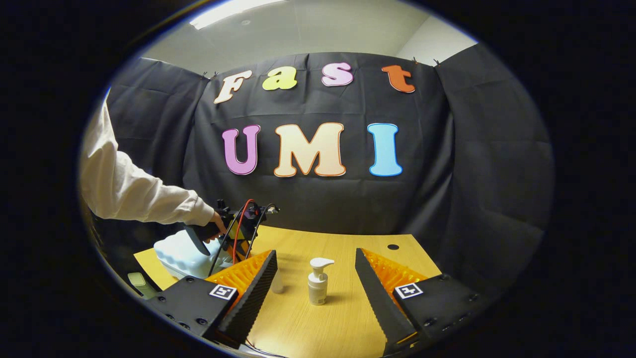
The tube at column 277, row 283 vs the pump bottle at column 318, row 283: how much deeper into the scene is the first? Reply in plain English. The tube at column 277, row 283 sits 2.1 in further back.
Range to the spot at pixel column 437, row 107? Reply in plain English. Looks like 26.1 in.
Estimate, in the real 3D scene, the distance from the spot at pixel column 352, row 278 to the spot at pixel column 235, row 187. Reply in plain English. That's roughly 30.9 in.
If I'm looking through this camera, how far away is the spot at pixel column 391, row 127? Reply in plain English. Close to 28.9 in.
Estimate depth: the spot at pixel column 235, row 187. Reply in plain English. Around 32.7 in.
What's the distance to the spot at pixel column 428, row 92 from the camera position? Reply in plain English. Depth: 26.5 in.
